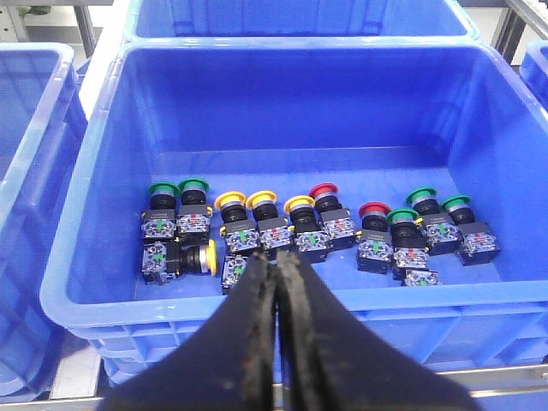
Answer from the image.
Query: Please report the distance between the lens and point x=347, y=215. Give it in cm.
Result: ~48.4 cm
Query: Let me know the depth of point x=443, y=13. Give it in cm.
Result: ~56.9 cm
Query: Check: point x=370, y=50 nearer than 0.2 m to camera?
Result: no
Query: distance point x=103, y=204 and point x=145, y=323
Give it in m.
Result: ~0.133 m
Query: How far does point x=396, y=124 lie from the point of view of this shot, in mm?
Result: ~570 mm
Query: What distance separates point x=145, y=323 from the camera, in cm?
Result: ~25.9 cm
